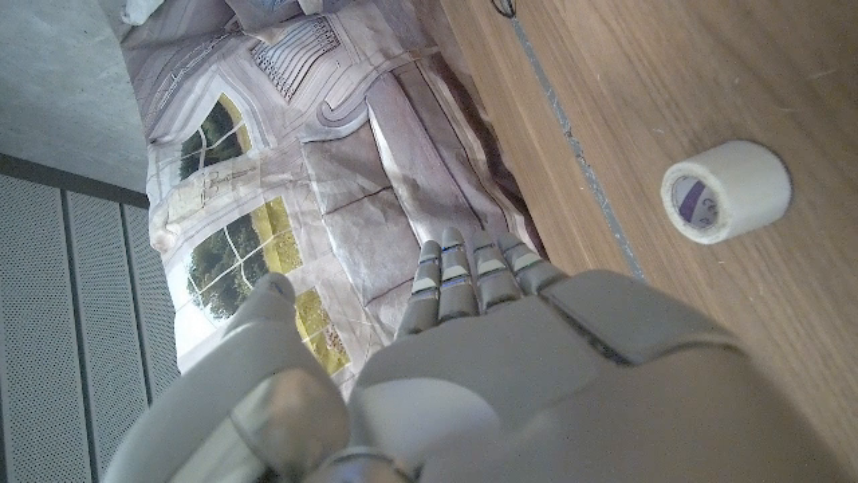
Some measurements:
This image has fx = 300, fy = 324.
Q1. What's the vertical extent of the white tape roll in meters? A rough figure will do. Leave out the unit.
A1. 0.03

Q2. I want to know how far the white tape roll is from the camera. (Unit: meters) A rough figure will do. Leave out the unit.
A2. 0.13

